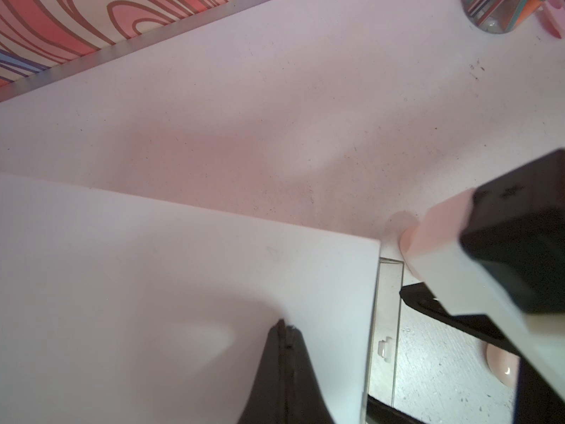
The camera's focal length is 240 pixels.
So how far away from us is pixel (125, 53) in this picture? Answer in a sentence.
From the lens, pixel (125, 53) is about 0.275 meters away.
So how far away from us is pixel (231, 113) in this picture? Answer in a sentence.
From the lens, pixel (231, 113) is about 0.258 meters away.
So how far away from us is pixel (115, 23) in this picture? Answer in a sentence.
From the lens, pixel (115, 23) is about 0.273 meters away.
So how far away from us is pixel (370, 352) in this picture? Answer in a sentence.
From the lens, pixel (370, 352) is about 0.100 meters away.
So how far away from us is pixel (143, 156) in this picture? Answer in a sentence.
From the lens, pixel (143, 156) is about 0.253 meters away.
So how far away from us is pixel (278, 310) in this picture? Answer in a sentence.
From the lens, pixel (278, 310) is about 0.098 meters away.
